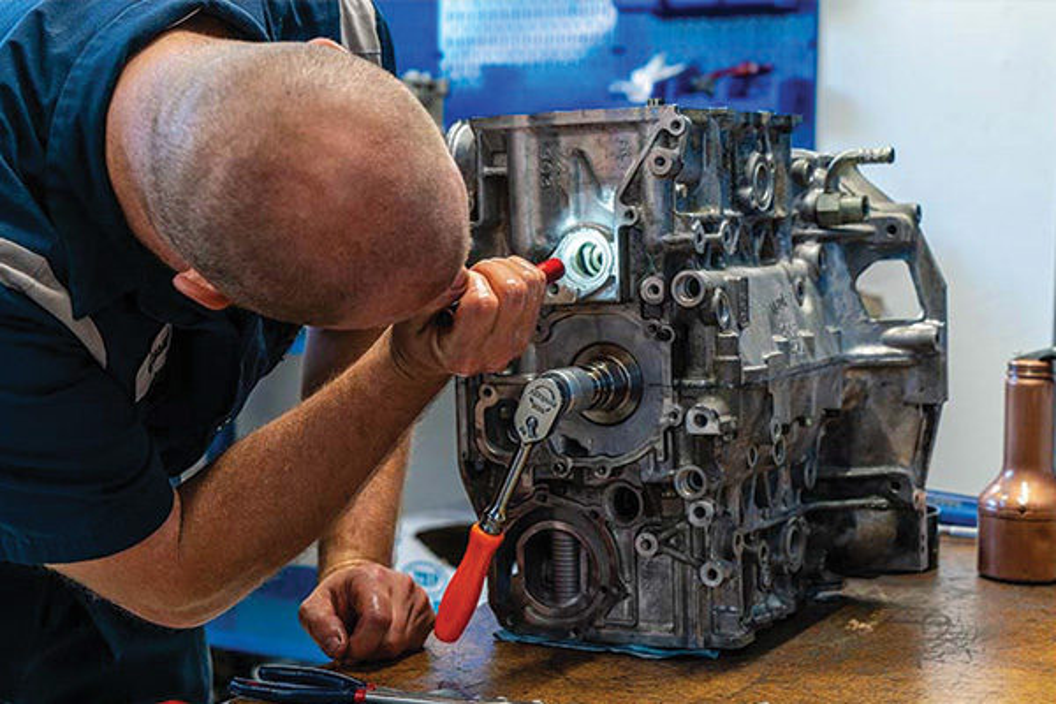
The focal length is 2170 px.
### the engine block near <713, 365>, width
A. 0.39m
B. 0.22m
A

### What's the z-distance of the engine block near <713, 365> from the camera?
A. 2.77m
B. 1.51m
B

